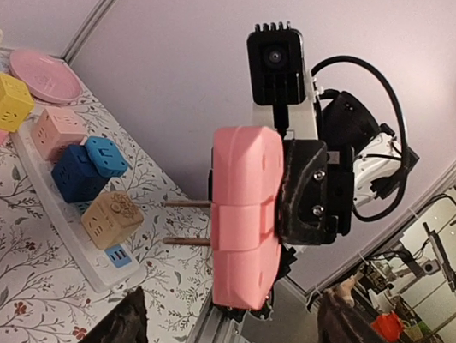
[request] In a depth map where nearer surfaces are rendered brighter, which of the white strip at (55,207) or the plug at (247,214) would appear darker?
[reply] the white strip
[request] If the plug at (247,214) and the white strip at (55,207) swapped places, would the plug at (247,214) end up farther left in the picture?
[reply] yes
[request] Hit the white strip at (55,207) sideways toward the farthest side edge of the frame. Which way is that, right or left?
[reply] right
